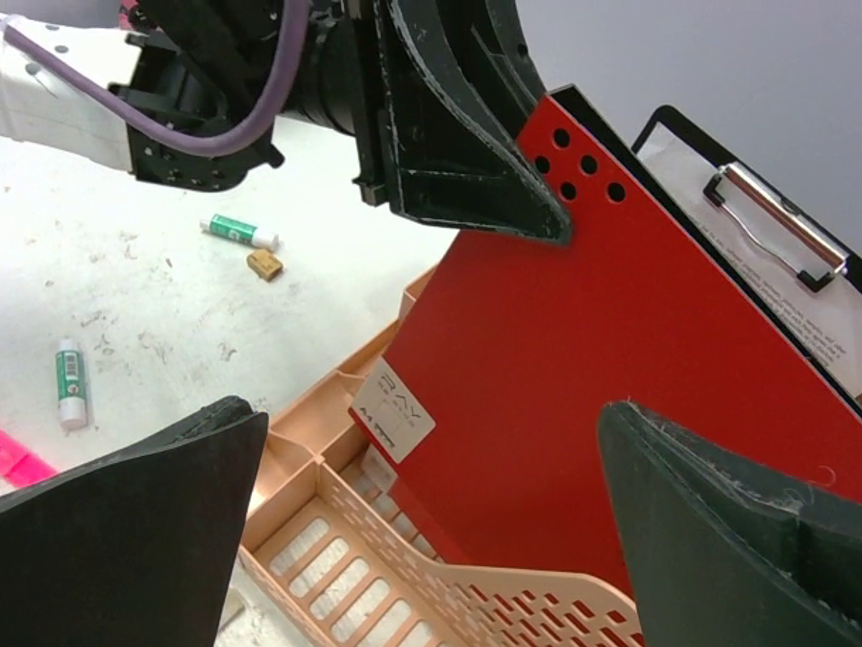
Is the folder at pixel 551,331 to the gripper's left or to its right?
right

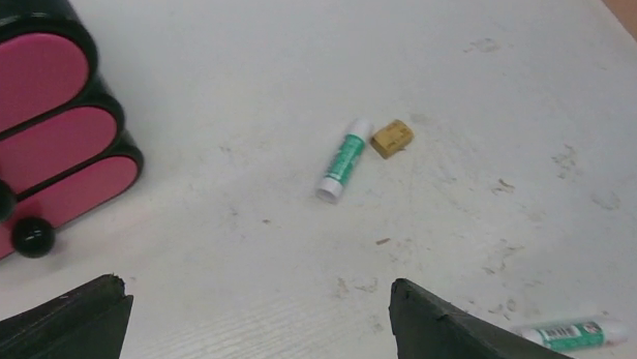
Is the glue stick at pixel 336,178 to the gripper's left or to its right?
right

